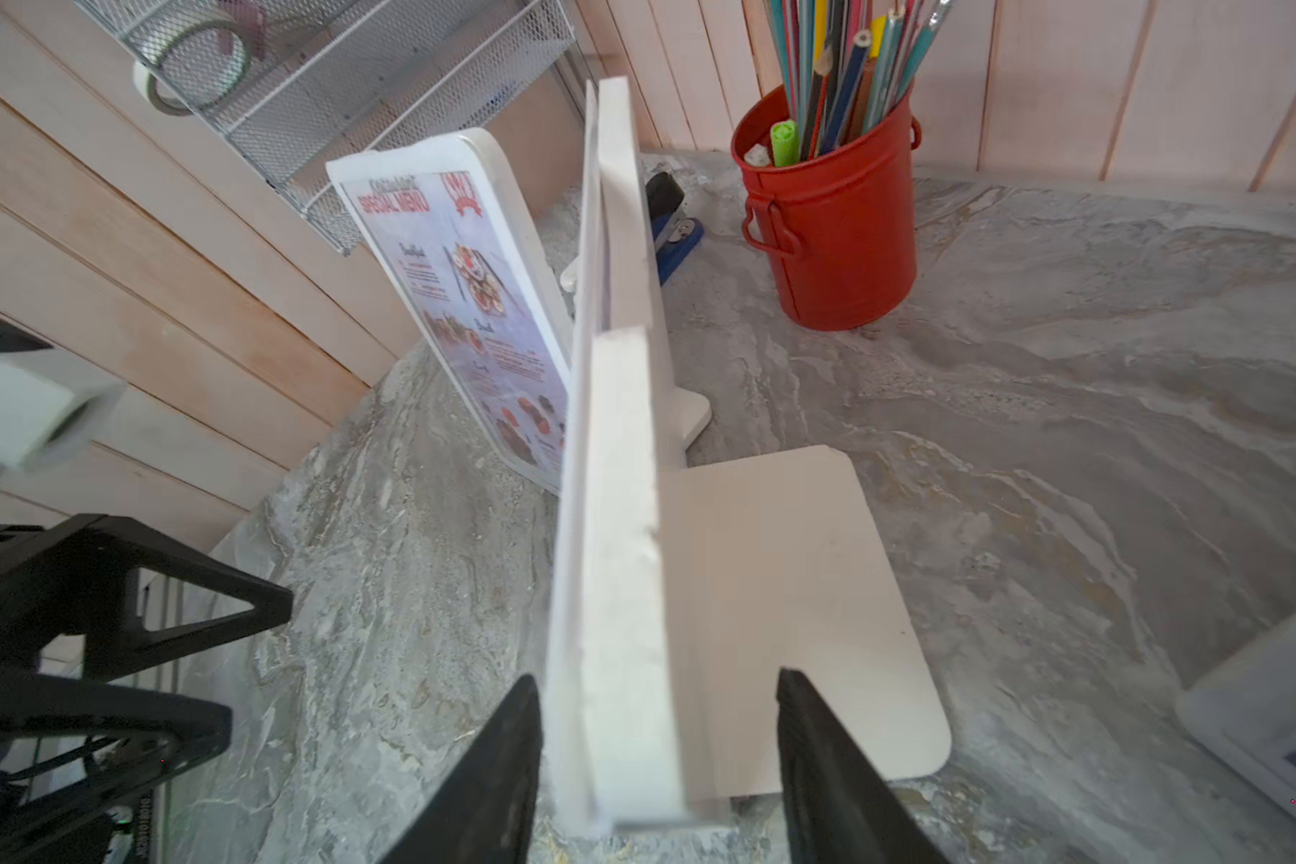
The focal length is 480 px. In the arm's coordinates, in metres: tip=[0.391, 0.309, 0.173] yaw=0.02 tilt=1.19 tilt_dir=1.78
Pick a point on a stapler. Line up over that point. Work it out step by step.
Stapler: at (675, 232)
Where the gripper would land: (666, 701)
Gap right in the image ≈ -0.052 m
Gap up in the image ≈ 0.391 m
Image right, in the arm's axes = (cos(yaw), sin(yaw)) = (cos(0.02), sin(0.02)) = (1.000, 0.020)
Image up, in the arm's axes = (-sin(yaw), cos(yaw)) = (-0.020, 1.000)
Move = gap right × image right + gap up × image up = -0.052 × (1.000, 0.020) + 0.391 × (-0.020, 1.000) = (-0.060, 0.390) m
Target = tip + move = (0.391, 0.309) + (-0.060, 0.390) = (0.331, 0.699) m
Length of the move = √((-0.060)² + 0.390²) = 0.395 m
Lined up before the move (within 0.02 m)? 0.395 ≥ 0.02, so no
